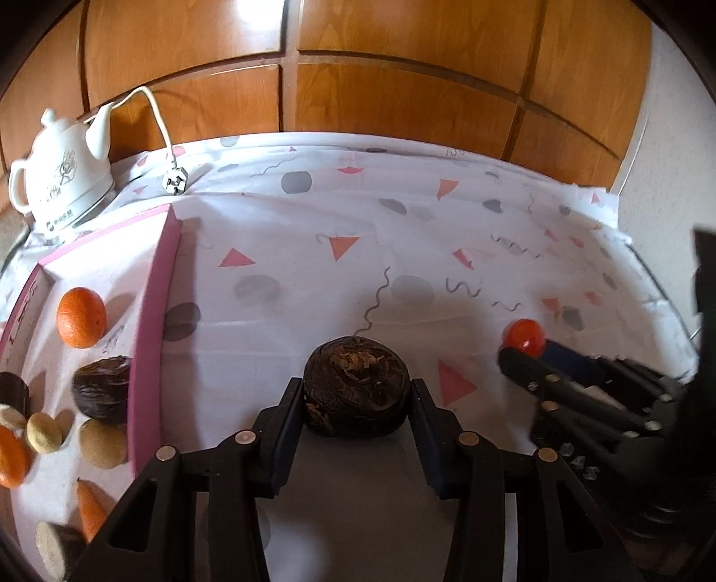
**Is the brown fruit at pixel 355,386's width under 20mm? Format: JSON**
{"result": false}

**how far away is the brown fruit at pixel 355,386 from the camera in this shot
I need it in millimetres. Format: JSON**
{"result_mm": 101}

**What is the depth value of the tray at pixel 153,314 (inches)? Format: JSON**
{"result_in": 4.8}

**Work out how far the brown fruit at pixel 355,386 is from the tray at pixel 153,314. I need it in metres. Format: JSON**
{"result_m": 0.115}

